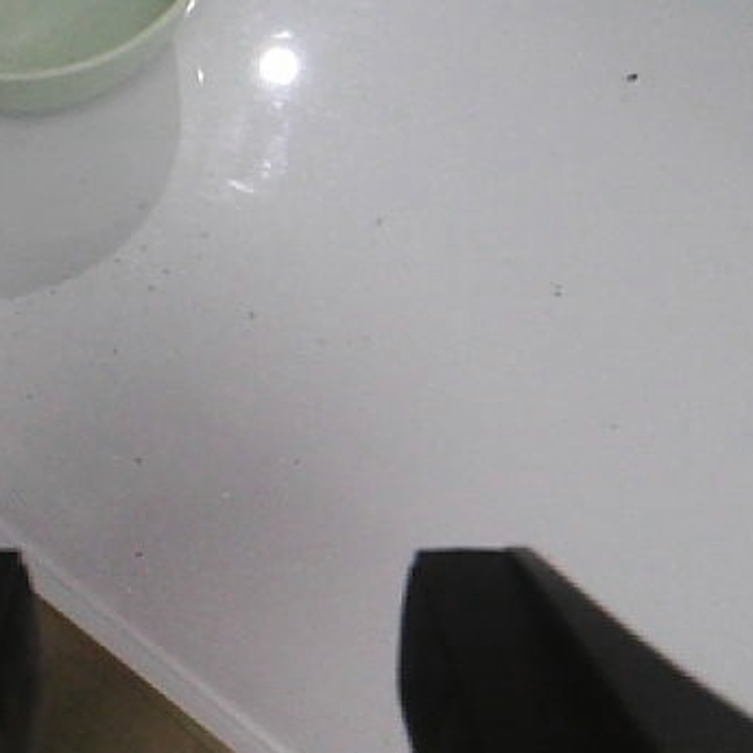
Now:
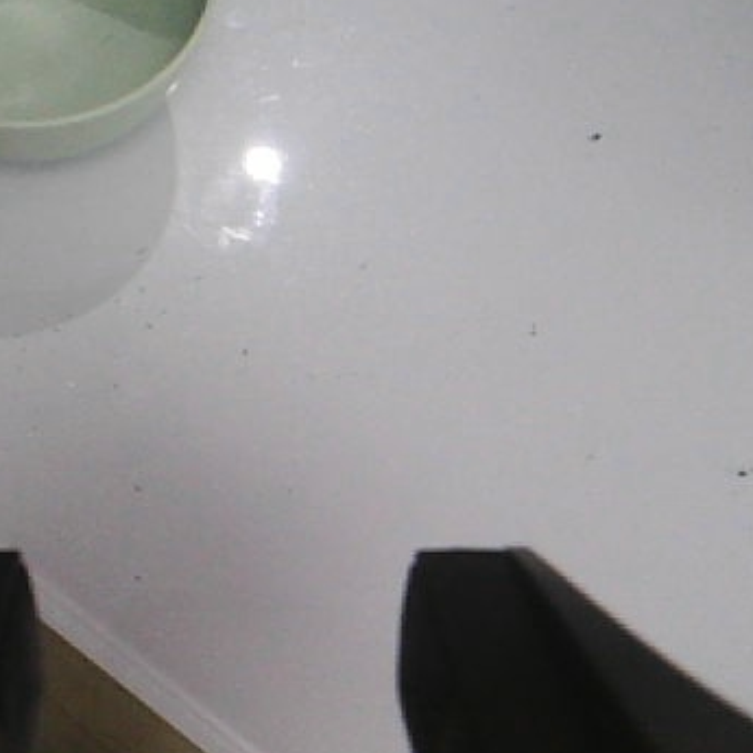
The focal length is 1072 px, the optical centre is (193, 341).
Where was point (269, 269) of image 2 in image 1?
[278, 224]
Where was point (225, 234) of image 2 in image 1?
[232, 186]
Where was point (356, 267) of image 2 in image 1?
[372, 221]
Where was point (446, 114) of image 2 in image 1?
[471, 52]
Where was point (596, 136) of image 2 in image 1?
[633, 76]
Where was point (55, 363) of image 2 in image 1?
[52, 327]
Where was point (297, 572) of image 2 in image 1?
[305, 548]
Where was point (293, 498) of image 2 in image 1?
[301, 470]
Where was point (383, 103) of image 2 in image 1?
[403, 40]
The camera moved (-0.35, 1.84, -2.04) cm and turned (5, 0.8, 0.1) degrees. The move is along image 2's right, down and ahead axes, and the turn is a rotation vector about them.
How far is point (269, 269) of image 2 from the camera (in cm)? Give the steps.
In image 1: (278, 224)
Lens distortion: small
With the camera's turn undone = (278, 224) rotated by (-5, -0.8, -0.1) degrees = (262, 318)
Disparity in y = 318 - 269 = 49 px
Pixels from centre = 318 - 341 = -23 px
Depth = (focal length × move down - pixels from centre × move ahead) / disparity = (1072 × 1.84 - (-23) × (-2.04)) / 49 = (1972.48 - 46.92) / 49 = 1925.56 / 49 = 39.3 cm
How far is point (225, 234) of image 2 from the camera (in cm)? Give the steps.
In image 1: (232, 186)
Lens distortion: small
With the camera's turn undone = (232, 186) rotated by (-5, -0.8, -0.1) degrees = (217, 281)
Disparity in y = 281 - 234 = 47 px
Pixels from centre = 281 - 341 = -60 px
Depth = (focal length × move down - pixels from centre × move ahead) / disparity = (1072 × 1.84 - (-60) × (-2.04)) / 47 = (1972.48 - 122.4) / 47 = 1850.08 / 47 = 39.4 cm
